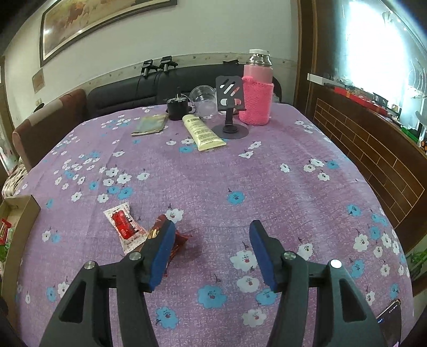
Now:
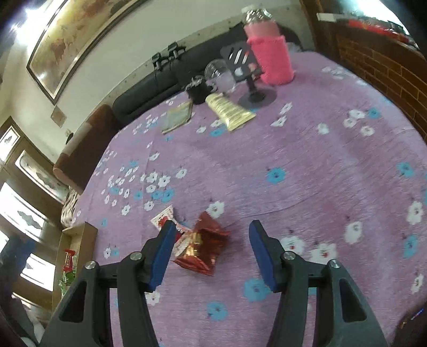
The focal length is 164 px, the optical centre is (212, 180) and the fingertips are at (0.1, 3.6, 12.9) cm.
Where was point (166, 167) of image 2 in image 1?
[129, 166]
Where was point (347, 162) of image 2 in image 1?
[302, 197]
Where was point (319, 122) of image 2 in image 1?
[283, 162]
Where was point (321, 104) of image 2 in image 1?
[288, 149]
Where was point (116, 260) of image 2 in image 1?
[55, 247]
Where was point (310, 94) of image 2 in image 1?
[279, 139]
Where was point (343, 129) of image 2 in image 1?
[303, 172]
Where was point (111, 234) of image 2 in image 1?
[55, 217]
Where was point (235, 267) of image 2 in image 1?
[189, 273]
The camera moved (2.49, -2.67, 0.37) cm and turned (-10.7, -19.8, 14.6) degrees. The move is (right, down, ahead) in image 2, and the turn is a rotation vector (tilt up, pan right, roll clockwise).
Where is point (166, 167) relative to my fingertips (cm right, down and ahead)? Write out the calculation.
In image 1: (129, 166)
Lens distortion: too large to triangulate
Estimated depth ≈ 29.1 cm
Right of the camera ≈ -8.4 cm
Down from the camera ≈ -2.4 cm
Offset = (right, down, depth) − fingertips = (-8.4, -2.4, 29.1) − (0.1, 3.6, 12.9) = (-8.5, -6.0, 16.2) cm
Between the fingers? no
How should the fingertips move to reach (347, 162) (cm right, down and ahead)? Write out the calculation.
In image 1: (302, 197)
Lens distortion: too large to triangulate
Estimated depth ≈ 13.5 cm
Right of the camera ≈ 14.8 cm
Down from the camera ≈ -2.0 cm
Offset = (right, down, depth) − fingertips = (14.8, -2.0, 13.5) − (0.1, 3.6, 12.9) = (14.7, -5.6, 0.6) cm
Between the fingers? no
